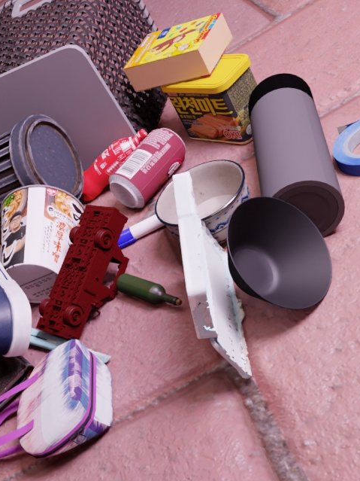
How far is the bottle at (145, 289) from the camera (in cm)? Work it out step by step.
Edge pixels: (116, 280), (182, 304)
True size ~ 8.2 cm
Apparent size = sqrt((182 - 116)**2 + (304 - 280)**2) = 70 px
Focal length ~ 690 px
Distance from the camera = focal length * true size / apparent size = 690 * 8.2 / 70 = 80.8 cm
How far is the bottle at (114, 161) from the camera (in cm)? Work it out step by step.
Edge pixels: (143, 129), (82, 198)
True size ~ 13.8 cm
Apparent size = sqrt((143 - 82)**2 + (198 - 129)**2) = 92 px
Distance from the camera = focal length * true size / apparent size = 690 * 13.8 / 92 = 103.5 cm
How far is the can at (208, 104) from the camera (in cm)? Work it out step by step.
Edge pixels: (161, 87), (255, 87)
True size ~ 13.4 cm
Apparent size = 255 - 161 = 94 px
Distance from the camera = focal length * true size / apparent size = 690 * 13.4 / 94 = 98.4 cm
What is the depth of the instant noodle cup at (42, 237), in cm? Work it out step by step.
Edge pixels: (37, 185), (37, 303)
True size ~ 16.2 cm
Apparent size = 303 - 185 = 118 px
Distance from the camera = focal length * true size / apparent size = 690 * 16.2 / 118 = 94.7 cm
